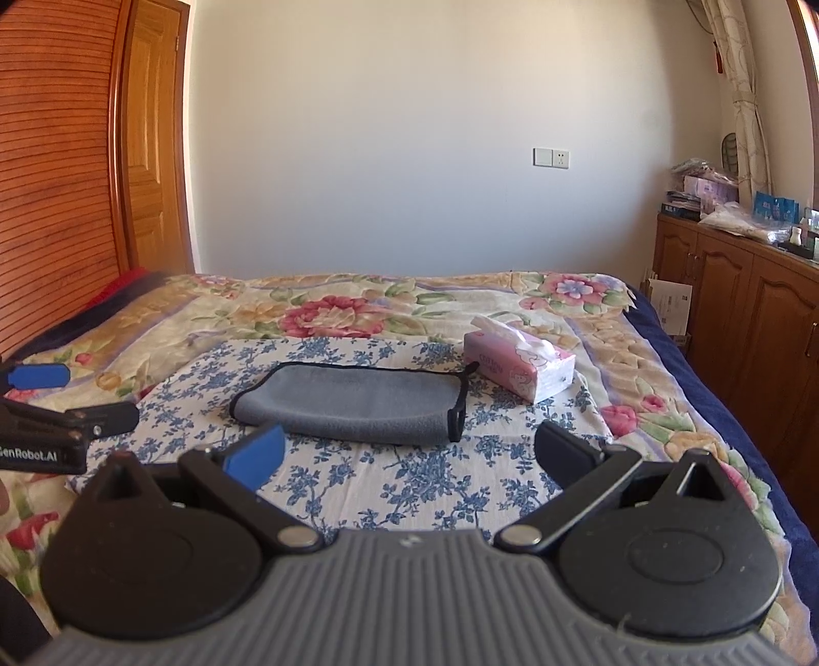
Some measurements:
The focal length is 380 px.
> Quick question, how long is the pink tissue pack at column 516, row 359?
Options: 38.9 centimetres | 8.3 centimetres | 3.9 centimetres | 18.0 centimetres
18.0 centimetres
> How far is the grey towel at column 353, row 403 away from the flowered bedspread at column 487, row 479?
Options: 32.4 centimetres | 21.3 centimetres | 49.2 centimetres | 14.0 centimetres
21.3 centimetres
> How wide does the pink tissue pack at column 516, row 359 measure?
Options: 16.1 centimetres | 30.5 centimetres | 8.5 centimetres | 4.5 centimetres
8.5 centimetres
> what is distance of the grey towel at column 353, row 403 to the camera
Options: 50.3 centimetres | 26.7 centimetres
50.3 centimetres
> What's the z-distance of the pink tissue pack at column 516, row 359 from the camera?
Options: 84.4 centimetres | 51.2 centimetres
51.2 centimetres
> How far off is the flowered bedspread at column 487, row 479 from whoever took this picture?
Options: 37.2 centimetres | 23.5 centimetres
37.2 centimetres
